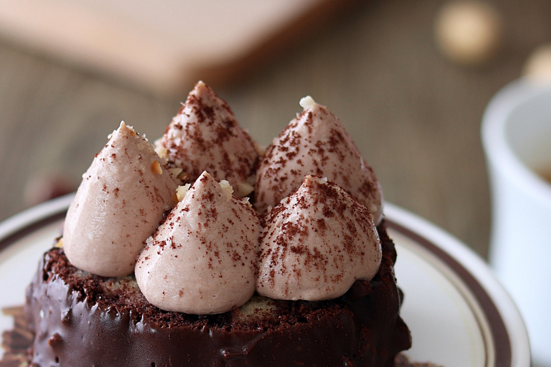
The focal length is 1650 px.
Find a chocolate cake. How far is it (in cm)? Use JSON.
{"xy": [208, 358], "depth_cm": 32.7}
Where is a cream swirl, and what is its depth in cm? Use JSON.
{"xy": [119, 205], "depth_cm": 33.1}
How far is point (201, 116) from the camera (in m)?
0.351
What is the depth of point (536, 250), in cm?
48.8
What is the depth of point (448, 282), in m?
0.375
